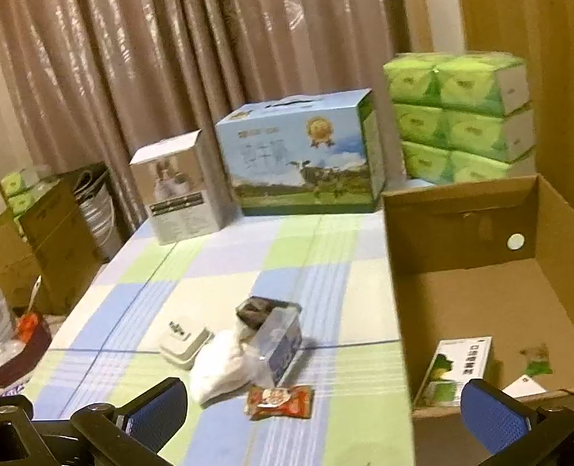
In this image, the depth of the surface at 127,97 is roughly 1.63 metres.
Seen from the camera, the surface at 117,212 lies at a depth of 1.82 metres.
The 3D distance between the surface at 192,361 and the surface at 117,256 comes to 0.43 metres.
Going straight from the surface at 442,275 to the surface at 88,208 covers 1.47 metres.
